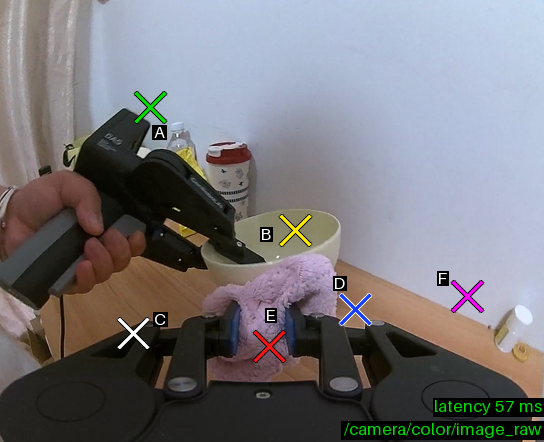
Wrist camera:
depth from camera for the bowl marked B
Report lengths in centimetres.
27.9 centimetres

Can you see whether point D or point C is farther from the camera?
point D

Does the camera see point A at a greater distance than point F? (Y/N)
Y

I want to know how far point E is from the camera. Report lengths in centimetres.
11.9 centimetres

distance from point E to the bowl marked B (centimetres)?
16.9 centimetres

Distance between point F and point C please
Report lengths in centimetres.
45.1 centimetres

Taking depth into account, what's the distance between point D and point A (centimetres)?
81.0 centimetres

